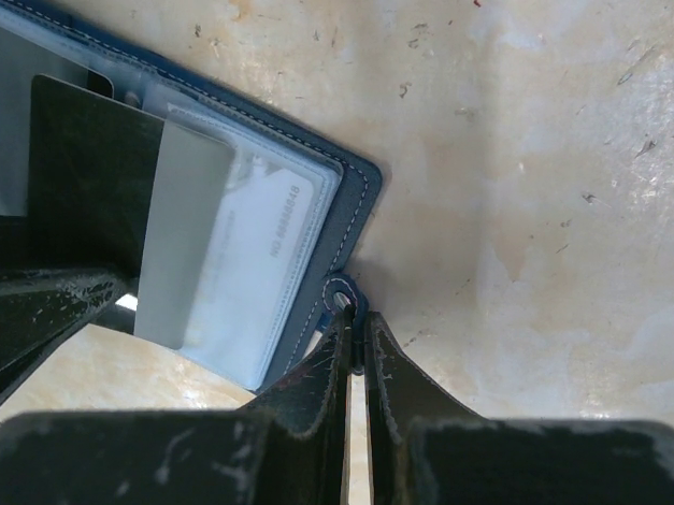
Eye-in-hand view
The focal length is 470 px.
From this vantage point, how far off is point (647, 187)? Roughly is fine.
4 inches

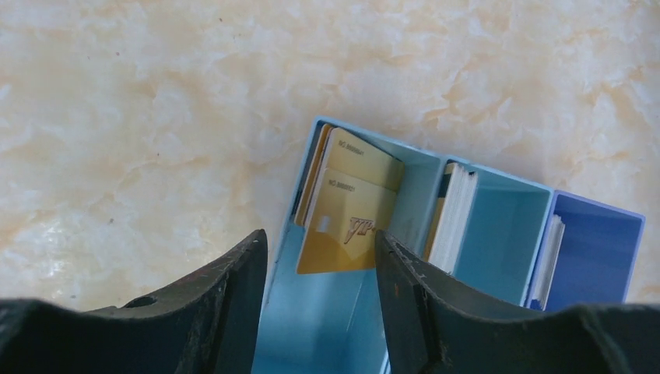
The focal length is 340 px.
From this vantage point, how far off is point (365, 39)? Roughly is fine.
10 inches

